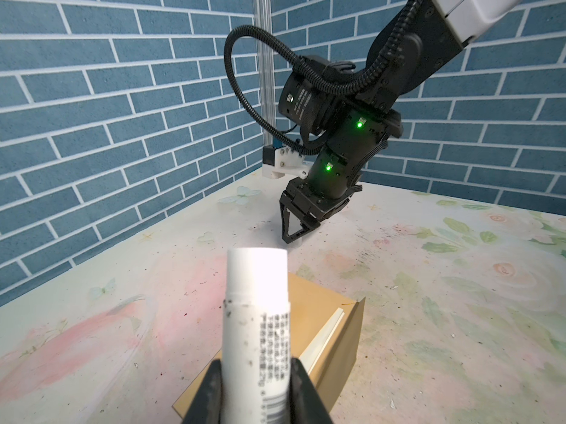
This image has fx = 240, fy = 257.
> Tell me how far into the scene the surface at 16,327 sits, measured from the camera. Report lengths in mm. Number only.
293
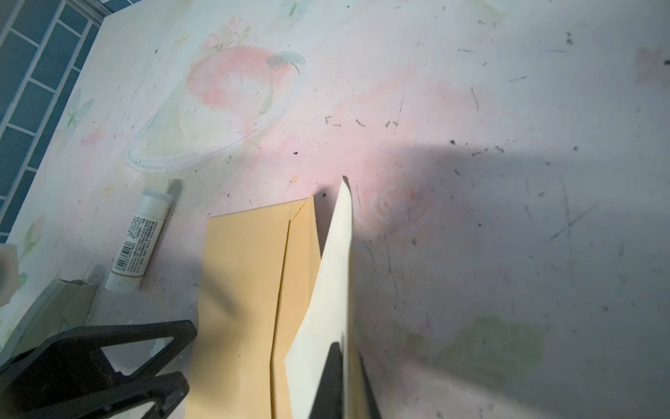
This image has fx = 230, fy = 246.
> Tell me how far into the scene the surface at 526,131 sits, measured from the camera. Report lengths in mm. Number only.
139
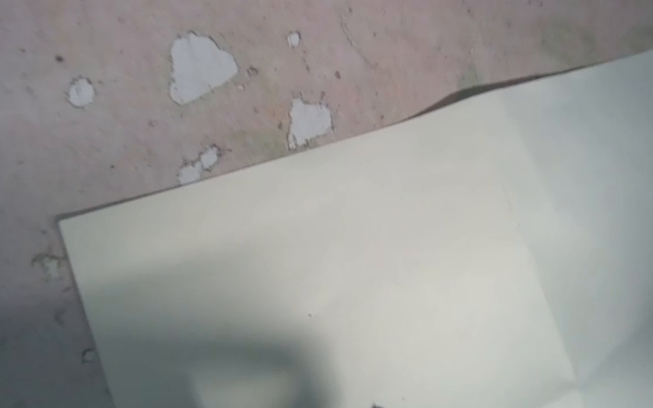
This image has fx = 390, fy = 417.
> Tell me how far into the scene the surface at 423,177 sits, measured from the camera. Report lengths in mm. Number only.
134
